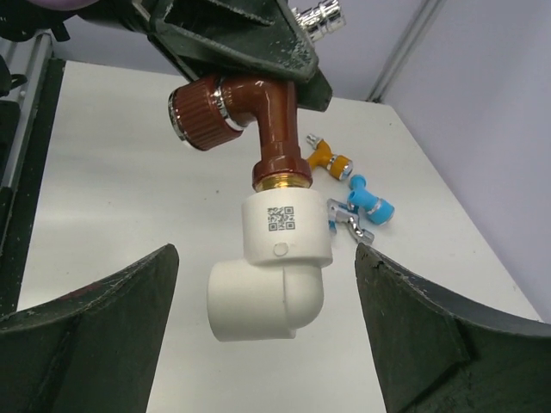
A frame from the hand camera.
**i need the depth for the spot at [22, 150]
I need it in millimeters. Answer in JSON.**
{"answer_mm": 431}

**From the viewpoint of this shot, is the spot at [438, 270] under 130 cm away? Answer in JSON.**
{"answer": true}

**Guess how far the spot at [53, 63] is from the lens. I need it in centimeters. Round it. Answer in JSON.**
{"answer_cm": 56}

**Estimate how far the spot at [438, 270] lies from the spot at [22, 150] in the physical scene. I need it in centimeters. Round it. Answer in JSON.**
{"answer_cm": 62}

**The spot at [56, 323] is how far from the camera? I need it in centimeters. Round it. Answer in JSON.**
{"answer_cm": 7}

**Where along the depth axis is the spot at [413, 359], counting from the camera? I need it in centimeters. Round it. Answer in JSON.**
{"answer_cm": 9}

